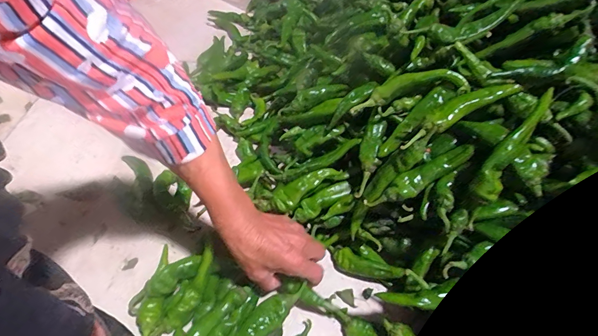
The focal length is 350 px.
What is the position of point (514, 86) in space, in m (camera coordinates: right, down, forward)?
(0.245, -0.093, 0.398)

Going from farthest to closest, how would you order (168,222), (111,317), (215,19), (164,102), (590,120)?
(215,19) → (168,222) → (111,317) → (590,120) → (164,102)

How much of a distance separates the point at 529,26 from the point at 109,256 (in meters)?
0.630

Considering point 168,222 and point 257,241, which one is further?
point 168,222

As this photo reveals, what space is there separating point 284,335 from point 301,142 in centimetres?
26.4

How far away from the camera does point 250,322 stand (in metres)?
0.421

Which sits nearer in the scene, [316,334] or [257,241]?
[257,241]

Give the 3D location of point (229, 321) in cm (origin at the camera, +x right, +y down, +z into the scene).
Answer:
(-8.6, 18.9, 43.2)

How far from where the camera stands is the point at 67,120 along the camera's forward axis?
61.8 cm

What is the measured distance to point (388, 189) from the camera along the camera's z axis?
403 mm

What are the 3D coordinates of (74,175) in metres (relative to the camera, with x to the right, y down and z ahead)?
(-0.400, 0.013, 0.624)

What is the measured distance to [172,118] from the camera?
1.043 ft

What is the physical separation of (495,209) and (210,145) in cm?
31.7

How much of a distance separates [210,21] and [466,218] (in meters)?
0.800

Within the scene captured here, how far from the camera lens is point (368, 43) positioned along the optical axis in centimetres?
50.3

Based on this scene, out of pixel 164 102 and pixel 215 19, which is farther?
pixel 215 19

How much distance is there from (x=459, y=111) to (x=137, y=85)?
0.330 meters

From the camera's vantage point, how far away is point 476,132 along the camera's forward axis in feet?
1.276

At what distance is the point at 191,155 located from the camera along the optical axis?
1.113ft

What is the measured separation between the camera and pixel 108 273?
48.8 cm

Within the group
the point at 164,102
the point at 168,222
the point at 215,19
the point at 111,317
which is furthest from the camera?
the point at 215,19

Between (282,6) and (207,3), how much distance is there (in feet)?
0.908

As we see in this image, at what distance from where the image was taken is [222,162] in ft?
1.234
